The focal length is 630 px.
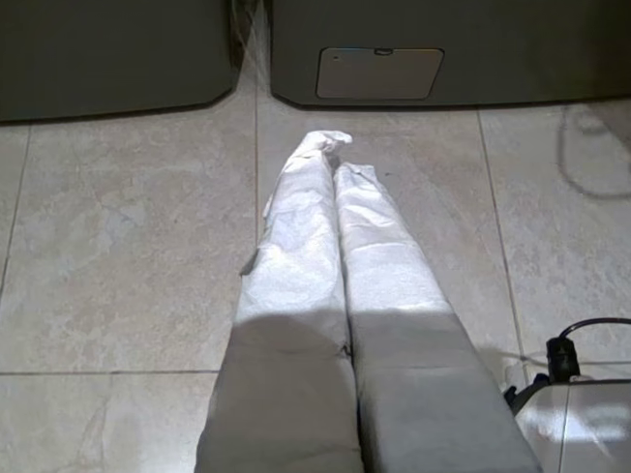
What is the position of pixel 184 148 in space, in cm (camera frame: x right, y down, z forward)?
(-20.6, -13.8, 95.7)

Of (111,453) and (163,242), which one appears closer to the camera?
(111,453)

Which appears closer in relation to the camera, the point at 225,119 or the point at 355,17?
the point at 355,17

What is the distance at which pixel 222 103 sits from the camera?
99.2 centimetres

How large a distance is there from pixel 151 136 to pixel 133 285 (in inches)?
9.68

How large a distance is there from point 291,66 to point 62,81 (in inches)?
13.04

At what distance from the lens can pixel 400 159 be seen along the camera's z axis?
0.964m

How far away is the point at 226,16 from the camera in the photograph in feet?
2.765

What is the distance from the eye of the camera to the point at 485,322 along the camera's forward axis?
86.7 centimetres

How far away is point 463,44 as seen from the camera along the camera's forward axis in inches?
33.19

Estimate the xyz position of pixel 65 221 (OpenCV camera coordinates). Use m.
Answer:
(-0.372, -0.022, 0.902)

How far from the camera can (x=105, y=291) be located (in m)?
0.863

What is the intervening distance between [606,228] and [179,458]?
67.2 centimetres

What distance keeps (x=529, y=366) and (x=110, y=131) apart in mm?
701

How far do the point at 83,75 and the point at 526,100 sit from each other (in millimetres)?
668

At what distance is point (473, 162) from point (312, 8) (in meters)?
0.353

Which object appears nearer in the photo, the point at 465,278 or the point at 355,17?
the point at 355,17

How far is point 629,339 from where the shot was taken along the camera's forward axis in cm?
86.9

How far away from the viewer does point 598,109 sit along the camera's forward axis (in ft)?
3.334

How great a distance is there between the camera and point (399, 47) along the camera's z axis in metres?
0.845

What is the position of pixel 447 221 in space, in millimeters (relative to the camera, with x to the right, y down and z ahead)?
(187, -23, 925)
